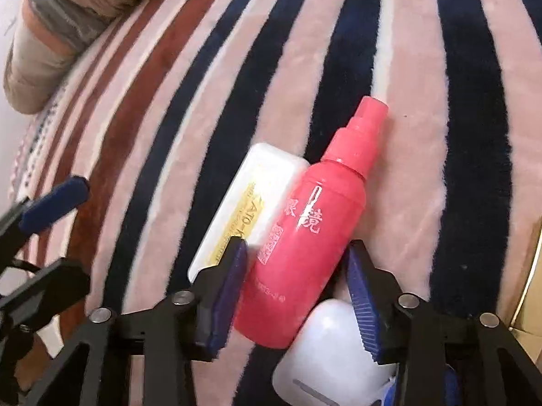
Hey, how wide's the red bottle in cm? 2.9
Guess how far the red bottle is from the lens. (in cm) 10.4
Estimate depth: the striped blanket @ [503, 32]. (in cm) 11.7
